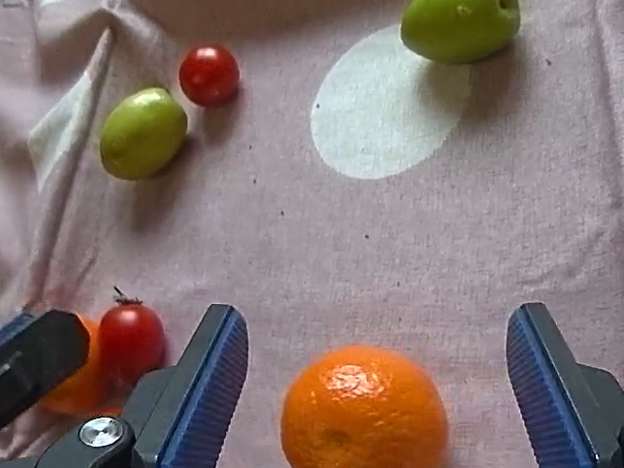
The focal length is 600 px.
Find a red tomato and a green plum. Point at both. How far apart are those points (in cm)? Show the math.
Red tomato: at (211, 77), depth ≈ 26.0 cm
Green plum: at (464, 15), depth ≈ 20.4 cm
Difference across the image ≈ 10.7 cm
Depth difference = 26.0 − 20.4 = 5.6 cm
Total distance = √(difference across the image² + depth difference²) = √(10.7² + 5.6²) = 12.1 cm
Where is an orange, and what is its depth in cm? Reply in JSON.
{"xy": [362, 431], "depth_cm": 14.1}
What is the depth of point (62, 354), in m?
0.139
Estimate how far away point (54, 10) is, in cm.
37.3
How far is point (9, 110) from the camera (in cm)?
34.2
